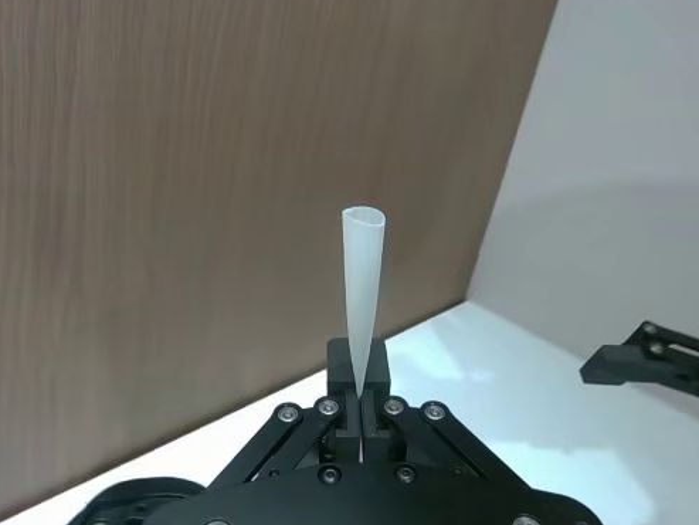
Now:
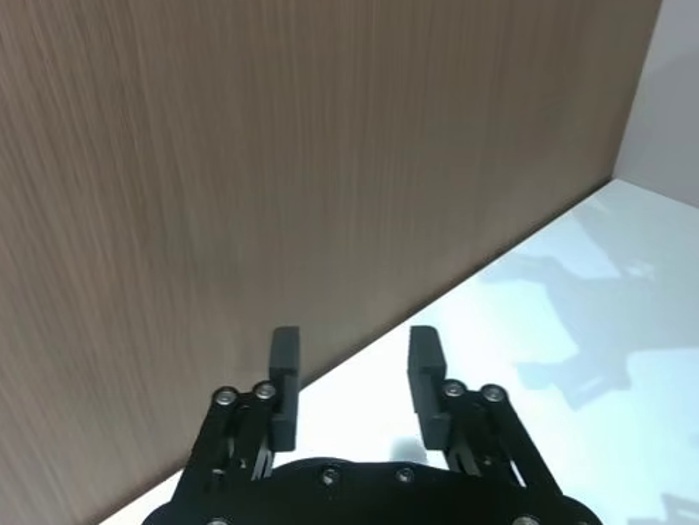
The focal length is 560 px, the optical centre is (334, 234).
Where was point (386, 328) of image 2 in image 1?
[250, 403]
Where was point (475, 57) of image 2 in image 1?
[356, 164]
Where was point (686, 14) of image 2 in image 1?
[525, 170]
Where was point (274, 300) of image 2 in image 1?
[148, 347]
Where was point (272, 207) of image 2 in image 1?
[163, 255]
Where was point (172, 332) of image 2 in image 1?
[41, 359]
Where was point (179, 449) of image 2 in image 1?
[17, 495]
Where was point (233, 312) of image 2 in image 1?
[105, 352]
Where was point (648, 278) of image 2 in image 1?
[488, 383]
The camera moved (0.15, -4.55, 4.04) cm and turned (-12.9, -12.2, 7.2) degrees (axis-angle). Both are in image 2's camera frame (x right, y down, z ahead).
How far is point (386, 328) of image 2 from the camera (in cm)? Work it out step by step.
Same point in image 1: (250, 403)
Lens distortion: small
Without the rotation = (250, 403) rotated by (12.9, 12.2, -7.2) degrees = (384, 273)
Shift in y = 273 - 328 = -55 px
Pixels from centre = 273 - 234 = 39 px
Depth = (focal length * move down - pixels from centre * move ahead) / shift = (560 * (-4.55) - 39 * 4.04) / (-55) = (-2548 - 157.56) / (-55) = -2705.56 / (-55) = 49.2 cm
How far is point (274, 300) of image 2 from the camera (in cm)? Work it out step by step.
Same point in image 1: (148, 347)
Lens distortion: small
Without the rotation = (148, 347) rotated by (12.9, 12.2, -7.2) degrees = (283, 231)
Shift in y = 231 - 300 = -69 px
Pixels from centre = 231 - 234 = -3 px
Depth = (focal length * move down - pixels from centre * move ahead) / shift = (560 * (-4.55) - (-3) * 4.04) / (-69) = (-2548 - (-12.12)) / (-69) = -2535.88 / (-69) = 36.8 cm
